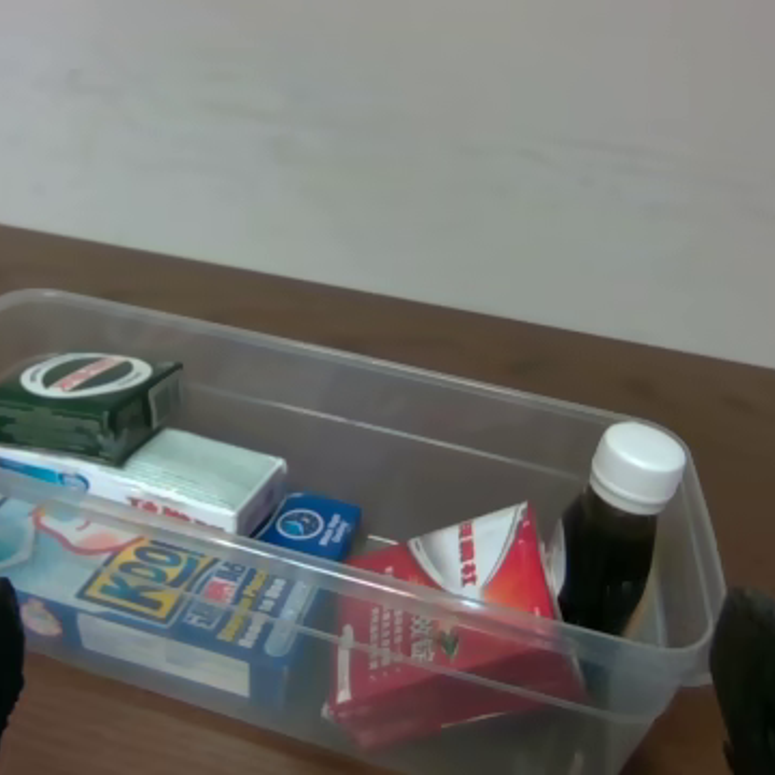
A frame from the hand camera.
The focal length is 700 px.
Straight-line range from the fingertips to the green box seen at [82, 399]: 233 mm.
The side of the gripper that the white box seen at [190, 474] is on is the left.
Relative to the gripper, the red box seen at [461, 625] is on the right.
Distance from the fingertips to the blue box seen at [160, 608]: 161 mm.
Taken left-right from the claw, the dark bottle is located 92 mm right.
Counting only the direction the gripper points, the dark bottle is ahead of the jaw tips by 136 mm.
